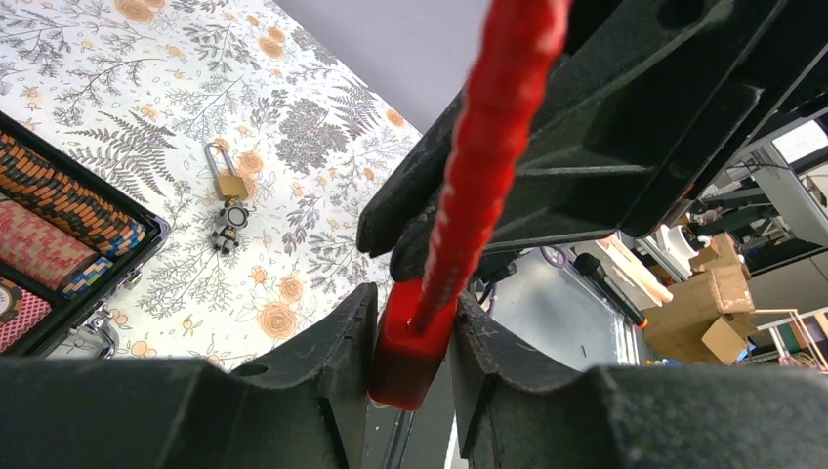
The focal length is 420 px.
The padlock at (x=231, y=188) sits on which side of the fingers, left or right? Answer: Left, judging by the image.
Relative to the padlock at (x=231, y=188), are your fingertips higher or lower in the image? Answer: The fingertips are lower in the image.
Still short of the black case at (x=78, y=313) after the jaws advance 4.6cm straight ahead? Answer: yes
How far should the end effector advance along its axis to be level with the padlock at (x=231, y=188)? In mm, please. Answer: 269mm forward.
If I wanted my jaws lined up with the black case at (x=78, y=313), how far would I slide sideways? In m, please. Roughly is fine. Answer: 0.25m to the left, approximately.
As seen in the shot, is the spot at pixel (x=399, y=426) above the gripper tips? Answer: No.
